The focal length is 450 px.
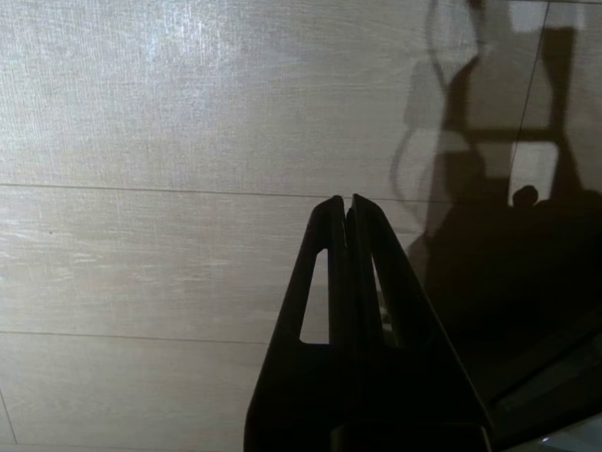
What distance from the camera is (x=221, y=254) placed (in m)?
0.511

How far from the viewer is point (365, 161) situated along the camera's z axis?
464mm

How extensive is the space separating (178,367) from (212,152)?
0.950 ft

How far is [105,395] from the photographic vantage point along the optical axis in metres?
0.610

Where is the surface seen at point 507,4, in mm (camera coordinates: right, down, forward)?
(184, -197, 401)

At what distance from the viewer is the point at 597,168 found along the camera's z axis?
0.458 metres

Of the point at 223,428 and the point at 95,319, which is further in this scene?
the point at 223,428

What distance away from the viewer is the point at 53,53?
0.430 metres

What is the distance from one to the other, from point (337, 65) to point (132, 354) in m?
0.429

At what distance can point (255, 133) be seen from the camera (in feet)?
1.493

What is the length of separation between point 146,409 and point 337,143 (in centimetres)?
44.6

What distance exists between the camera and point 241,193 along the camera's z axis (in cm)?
48.1

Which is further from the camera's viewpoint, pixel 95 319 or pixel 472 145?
pixel 95 319

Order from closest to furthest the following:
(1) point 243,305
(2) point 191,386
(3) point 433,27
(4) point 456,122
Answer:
(3) point 433,27 < (4) point 456,122 < (1) point 243,305 < (2) point 191,386

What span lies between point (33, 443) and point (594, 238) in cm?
79.2

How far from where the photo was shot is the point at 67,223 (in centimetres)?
50.3

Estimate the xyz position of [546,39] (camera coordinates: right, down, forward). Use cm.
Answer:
(22.4, -17.1, 41.1)

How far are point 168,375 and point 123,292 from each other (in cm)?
13.1

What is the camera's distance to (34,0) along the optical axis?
41.2 centimetres

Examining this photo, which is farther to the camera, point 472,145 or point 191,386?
point 191,386

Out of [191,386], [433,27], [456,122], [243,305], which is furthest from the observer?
[191,386]

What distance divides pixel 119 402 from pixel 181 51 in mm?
466

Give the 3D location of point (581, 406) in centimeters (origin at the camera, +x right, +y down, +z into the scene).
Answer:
(18.0, 11.6, 28.8)
